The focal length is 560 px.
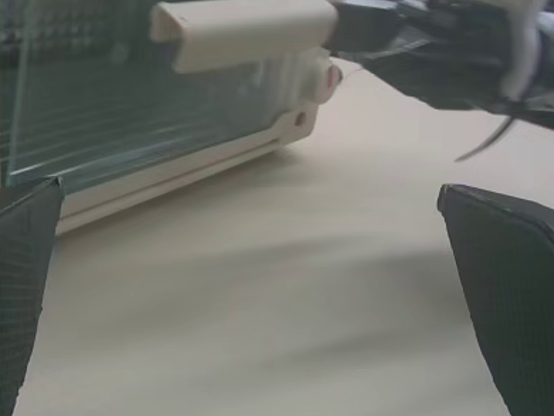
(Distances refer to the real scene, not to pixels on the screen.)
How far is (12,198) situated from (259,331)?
0.22m

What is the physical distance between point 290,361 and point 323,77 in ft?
0.72

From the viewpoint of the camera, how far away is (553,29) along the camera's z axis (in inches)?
12.45

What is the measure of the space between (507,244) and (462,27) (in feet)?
0.85

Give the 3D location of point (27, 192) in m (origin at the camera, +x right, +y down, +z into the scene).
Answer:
(-0.039, -0.002, 0.084)

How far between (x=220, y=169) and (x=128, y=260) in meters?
0.11

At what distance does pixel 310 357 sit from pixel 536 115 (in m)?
0.20

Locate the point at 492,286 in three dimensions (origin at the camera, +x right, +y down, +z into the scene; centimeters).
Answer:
(3.2, 1.2, 8.9)

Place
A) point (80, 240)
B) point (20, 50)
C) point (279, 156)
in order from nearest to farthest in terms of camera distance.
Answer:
point (20, 50) → point (80, 240) → point (279, 156)

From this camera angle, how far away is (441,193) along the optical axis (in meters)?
0.11

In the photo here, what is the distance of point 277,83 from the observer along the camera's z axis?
0.40m

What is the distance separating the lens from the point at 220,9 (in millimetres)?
264

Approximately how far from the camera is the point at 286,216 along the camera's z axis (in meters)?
0.39

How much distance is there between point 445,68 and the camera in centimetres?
32.0

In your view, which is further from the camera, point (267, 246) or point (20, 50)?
point (267, 246)

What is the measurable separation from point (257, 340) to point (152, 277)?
68 millimetres

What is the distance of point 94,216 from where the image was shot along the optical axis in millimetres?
308

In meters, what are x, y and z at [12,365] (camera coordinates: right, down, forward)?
(-0.036, 0.022, 0.075)

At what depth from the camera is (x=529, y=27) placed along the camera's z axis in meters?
0.30

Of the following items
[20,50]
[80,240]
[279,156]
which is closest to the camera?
[20,50]

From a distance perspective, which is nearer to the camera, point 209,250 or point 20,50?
point 20,50

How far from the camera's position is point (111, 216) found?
0.34m
